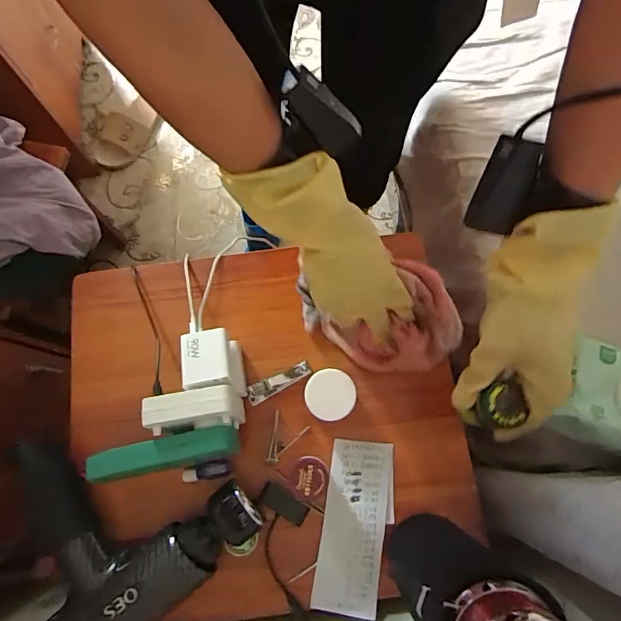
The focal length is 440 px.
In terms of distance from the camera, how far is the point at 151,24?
0.863 ft

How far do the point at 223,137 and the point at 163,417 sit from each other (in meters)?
0.259

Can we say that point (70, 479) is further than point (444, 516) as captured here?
Yes

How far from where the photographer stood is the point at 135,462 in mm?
417

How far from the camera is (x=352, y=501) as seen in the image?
18.46 inches

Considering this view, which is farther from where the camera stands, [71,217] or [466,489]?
[71,217]

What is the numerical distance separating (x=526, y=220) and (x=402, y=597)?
376 mm

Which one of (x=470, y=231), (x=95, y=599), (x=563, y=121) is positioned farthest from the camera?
(x=470, y=231)

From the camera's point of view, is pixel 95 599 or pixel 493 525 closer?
pixel 95 599

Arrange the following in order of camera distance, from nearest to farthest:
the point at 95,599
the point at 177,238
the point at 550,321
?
the point at 550,321
the point at 95,599
the point at 177,238

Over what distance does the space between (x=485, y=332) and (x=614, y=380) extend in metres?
0.215

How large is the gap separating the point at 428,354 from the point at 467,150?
33.7cm

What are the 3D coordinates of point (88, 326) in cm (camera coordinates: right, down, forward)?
(-26.8, 1.9, 52.7)

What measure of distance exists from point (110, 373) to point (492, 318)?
42.7 cm

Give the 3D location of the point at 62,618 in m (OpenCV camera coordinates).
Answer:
(-0.232, 0.287, 0.409)

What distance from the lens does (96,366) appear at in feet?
1.704

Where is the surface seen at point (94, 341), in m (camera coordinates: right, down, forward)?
(-0.259, 0.038, 0.526)

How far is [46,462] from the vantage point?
2.261 feet

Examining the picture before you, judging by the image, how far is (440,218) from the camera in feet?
2.153

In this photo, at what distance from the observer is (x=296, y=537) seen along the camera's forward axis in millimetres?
463

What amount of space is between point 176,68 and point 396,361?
341 millimetres

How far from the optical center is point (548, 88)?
0.648m

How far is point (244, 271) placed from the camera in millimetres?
541
